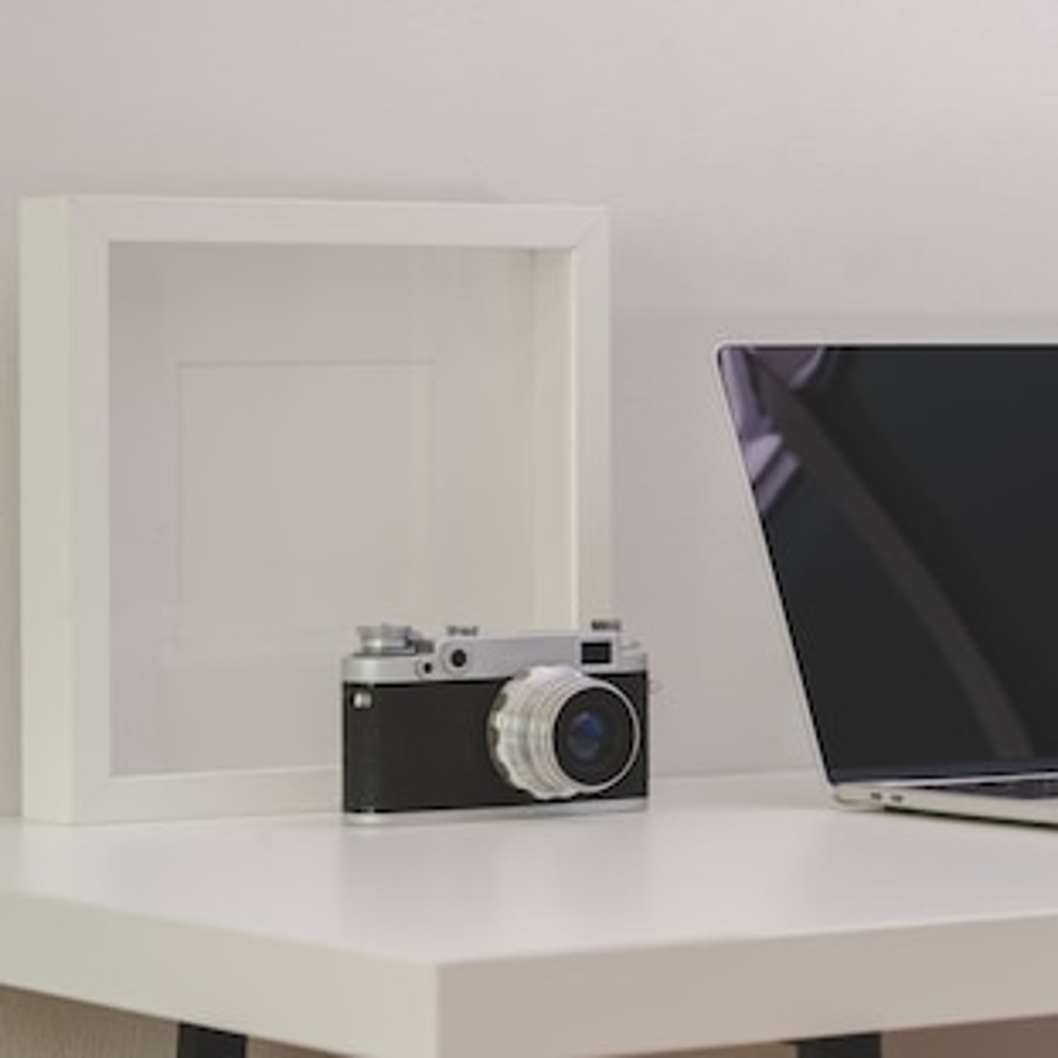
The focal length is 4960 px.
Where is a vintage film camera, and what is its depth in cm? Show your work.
Location: (491, 722)
Opposite edges: (341, 729), (644, 719)
Size in the image = √((644 − 341)² + (729 − 719)²) = 303 px
Actual size ≈ 13.2 cm
Depth = focal length × actual size / size in the image = 4960 × 13.2 / 303 = 216.1 cm
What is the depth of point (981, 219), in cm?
245.6
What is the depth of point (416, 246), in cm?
223.9
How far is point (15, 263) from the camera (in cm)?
219.2
